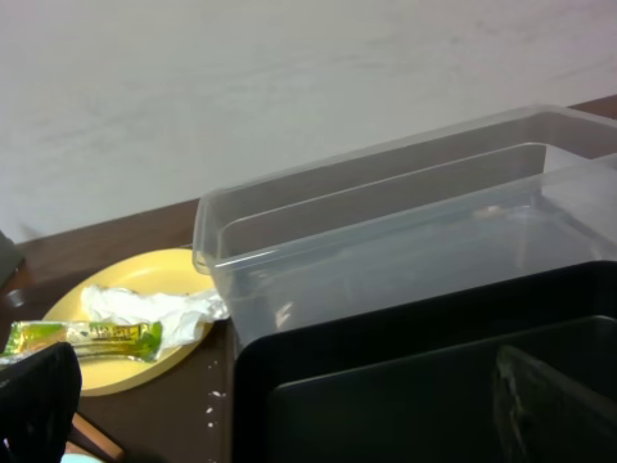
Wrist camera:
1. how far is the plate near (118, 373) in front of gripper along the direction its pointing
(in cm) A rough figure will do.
I'd say 19 centimetres.
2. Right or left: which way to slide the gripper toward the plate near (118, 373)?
Left, that's it.
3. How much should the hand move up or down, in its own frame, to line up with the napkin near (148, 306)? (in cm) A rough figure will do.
For the arm to point straight at the napkin near (148, 306), its up/down shift in the tool frame is 15 centimetres down.
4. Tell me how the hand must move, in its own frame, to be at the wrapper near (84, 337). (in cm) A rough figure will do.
The TCP reaches the wrapper near (84, 337) after a tool-frame translation of 17 centimetres to the left, 16 centimetres down and 21 centimetres forward.
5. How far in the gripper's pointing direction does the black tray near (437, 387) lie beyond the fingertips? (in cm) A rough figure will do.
I'd say 13 centimetres.
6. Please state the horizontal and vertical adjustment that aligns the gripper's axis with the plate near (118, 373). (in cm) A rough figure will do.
In the gripper's own frame, pointing the fingers straight at the plate near (118, 373) calls for a shift of 13 centimetres to the left and 18 centimetres down.
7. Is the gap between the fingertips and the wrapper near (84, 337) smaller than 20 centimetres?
no
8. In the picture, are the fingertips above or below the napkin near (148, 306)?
In the picture, the fingertips are below the napkin near (148, 306).
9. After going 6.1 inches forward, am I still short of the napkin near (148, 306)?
yes
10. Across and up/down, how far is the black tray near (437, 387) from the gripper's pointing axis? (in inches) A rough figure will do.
Move the gripper 4 inches to the right and 5 inches down.
